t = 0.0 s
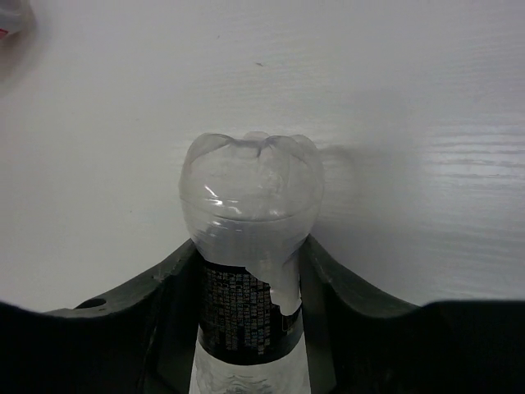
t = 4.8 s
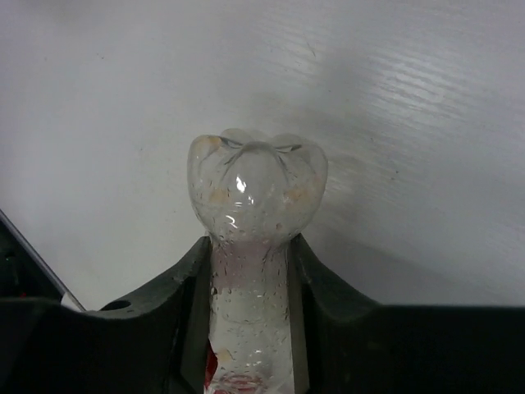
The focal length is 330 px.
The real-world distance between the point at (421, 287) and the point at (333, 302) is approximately 8 centimeters.
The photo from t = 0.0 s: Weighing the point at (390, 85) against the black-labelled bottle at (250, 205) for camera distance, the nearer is the black-labelled bottle at (250, 205).
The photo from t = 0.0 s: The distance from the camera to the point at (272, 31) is 18 centimeters.
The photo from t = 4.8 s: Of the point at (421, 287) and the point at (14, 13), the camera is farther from the point at (14, 13).
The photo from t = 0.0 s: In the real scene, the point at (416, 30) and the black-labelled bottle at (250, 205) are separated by 12 centimeters, point to point.
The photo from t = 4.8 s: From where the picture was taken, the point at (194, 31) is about 19 centimeters away.
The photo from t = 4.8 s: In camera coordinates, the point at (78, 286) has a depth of 31 centimeters.
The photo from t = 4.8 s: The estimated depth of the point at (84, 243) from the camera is 30 centimeters.
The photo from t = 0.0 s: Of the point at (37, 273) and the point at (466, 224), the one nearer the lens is the point at (466, 224).
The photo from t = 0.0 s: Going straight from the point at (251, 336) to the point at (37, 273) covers 23 centimeters.
